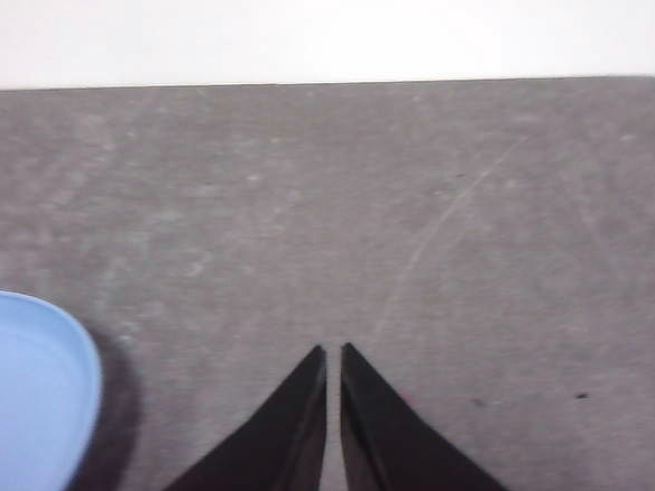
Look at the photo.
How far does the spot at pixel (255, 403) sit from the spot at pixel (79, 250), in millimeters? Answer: Around 194 millimeters.
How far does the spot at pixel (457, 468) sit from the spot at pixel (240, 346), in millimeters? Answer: Around 224 millimeters.
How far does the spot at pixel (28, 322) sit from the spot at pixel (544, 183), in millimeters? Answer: Around 392 millimeters.
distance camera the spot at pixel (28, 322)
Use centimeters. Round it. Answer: It's 28 centimeters away.
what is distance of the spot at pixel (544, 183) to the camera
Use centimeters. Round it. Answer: The spot at pixel (544, 183) sits about 43 centimeters away.
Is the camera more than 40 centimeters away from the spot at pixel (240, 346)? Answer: no
